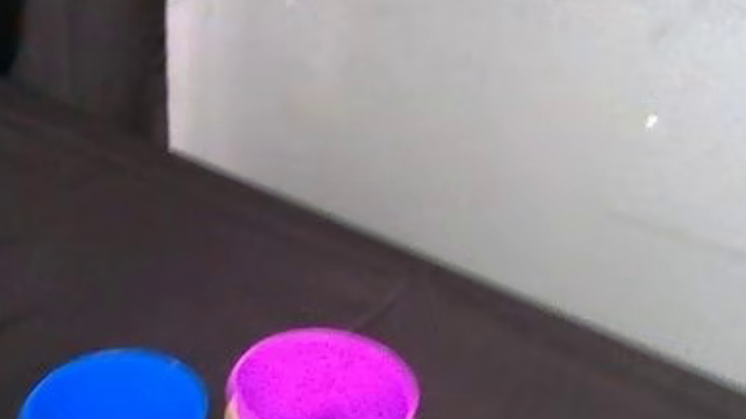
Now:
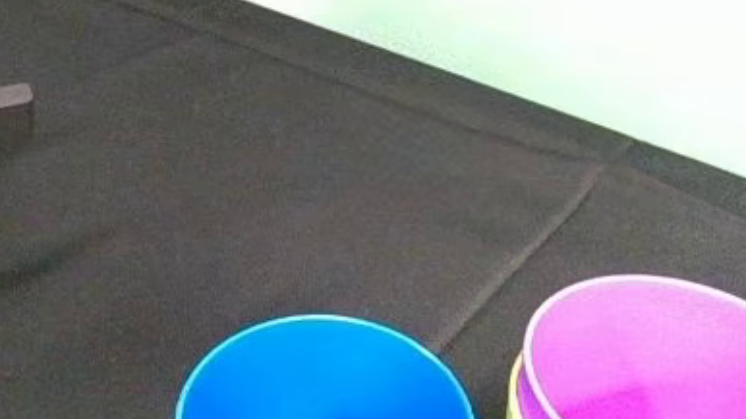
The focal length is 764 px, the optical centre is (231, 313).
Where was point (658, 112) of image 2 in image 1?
[509, 248]
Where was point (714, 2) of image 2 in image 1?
[540, 164]
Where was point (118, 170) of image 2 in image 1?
[43, 272]
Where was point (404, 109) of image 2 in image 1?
[272, 235]
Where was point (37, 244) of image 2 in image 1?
out of view
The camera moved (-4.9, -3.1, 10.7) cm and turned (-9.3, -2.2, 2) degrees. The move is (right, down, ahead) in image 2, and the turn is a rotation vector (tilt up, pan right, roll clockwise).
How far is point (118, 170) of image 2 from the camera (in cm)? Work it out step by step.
Match in image 1: (43, 272)
Lens distortion: small
With the camera's turn undone = (43, 272) rotated by (9.3, 2.2, -2) degrees = (67, 153)
Disparity in x = 67 − 118 = -51 px
Pixels from centre = 67 − 231 = -164 px
Depth = (focal length × move right − pixels from centre × move ahead) ÷ disparity = (764 × (-4.9) − (-164) × 10.7) ÷ (-51) = (-3743.6 − (-1754.8)) ÷ (-51) = -1988.8 ÷ (-51) = 39.0 cm
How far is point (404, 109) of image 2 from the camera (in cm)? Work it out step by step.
Match in image 1: (272, 235)
Lens distortion: small
With the camera's turn undone = (272, 235) rotated by (9.3, 2.2, -2) degrees = (298, 104)
Disparity in x = 298 − 404 = -106 px
Pixels from centre = 298 − 231 = 67 px
Depth = (focal length × move right − pixels from centre × move ahead) ÷ disparity = (764 × (-4.9) − 67 × 10.7) ÷ (-106) = (-3743.6 − 716.9) ÷ (-106) = -4460.5 ÷ (-106) = 42.1 cm
